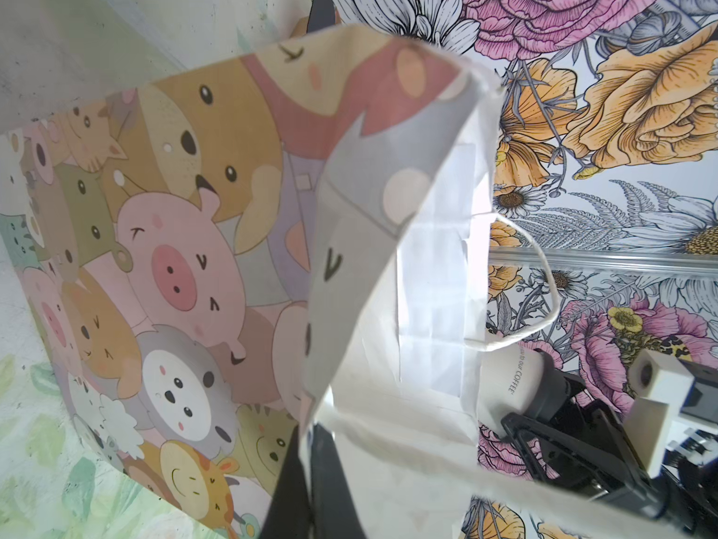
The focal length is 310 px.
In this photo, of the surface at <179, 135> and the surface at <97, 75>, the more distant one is the surface at <97, 75>.
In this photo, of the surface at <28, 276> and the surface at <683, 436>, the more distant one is the surface at <683, 436>.
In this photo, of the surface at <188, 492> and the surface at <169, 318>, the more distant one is the surface at <188, 492>.
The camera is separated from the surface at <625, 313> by 86.9 cm.
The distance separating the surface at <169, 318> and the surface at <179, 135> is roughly 7.1 cm.
